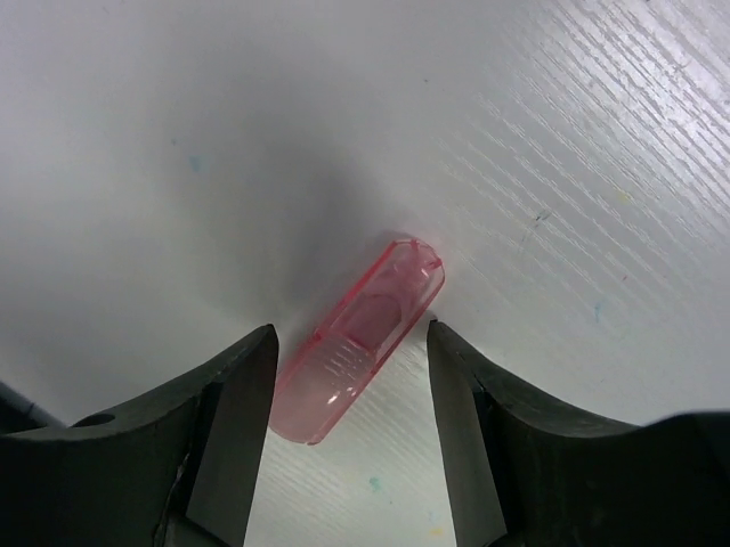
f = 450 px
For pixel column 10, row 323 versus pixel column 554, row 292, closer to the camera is pixel column 554, row 292.
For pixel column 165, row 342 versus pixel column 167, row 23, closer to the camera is pixel column 167, row 23.
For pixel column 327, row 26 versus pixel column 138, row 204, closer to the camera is pixel column 327, row 26.
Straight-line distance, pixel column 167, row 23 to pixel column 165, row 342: 10.6 cm.
